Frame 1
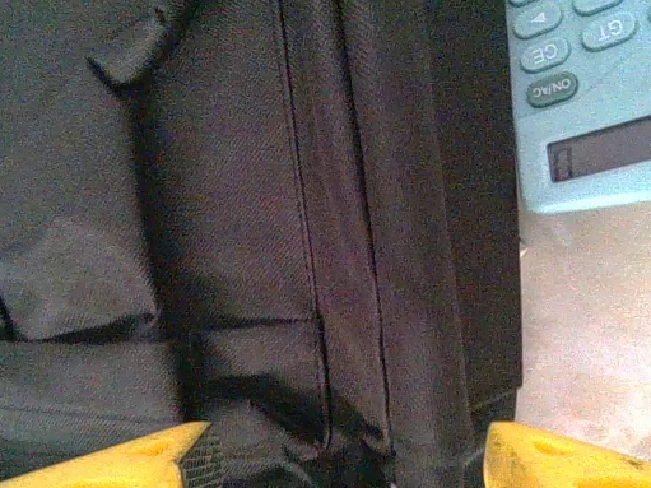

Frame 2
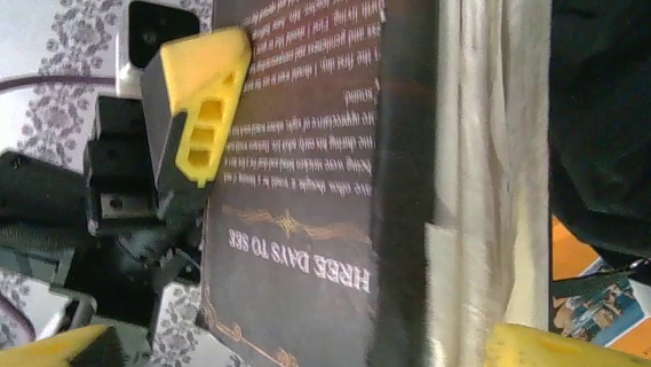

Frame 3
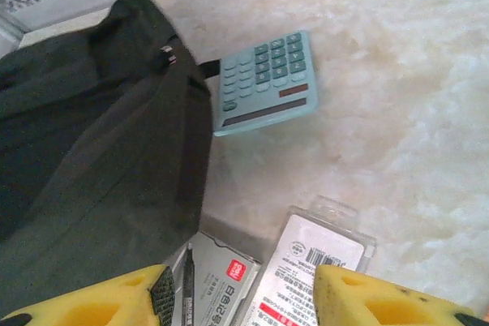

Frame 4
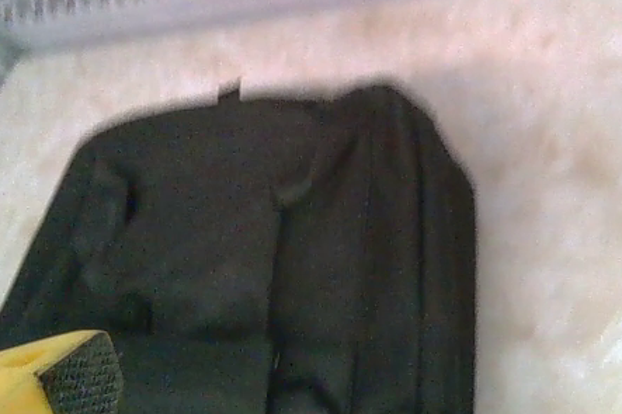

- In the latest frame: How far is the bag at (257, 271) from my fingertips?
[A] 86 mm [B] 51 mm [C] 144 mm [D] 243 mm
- D
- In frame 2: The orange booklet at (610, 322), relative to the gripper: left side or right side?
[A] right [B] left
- A
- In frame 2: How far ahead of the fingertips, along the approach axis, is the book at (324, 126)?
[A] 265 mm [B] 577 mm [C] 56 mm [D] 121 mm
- C
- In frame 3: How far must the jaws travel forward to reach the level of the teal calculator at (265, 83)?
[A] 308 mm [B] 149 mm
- A
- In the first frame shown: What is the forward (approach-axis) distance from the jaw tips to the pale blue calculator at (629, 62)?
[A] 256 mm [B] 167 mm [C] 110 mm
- C
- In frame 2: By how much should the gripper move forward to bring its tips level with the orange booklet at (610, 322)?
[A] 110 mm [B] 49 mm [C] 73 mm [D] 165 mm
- D
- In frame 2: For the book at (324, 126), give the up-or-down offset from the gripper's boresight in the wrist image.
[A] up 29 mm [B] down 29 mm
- A
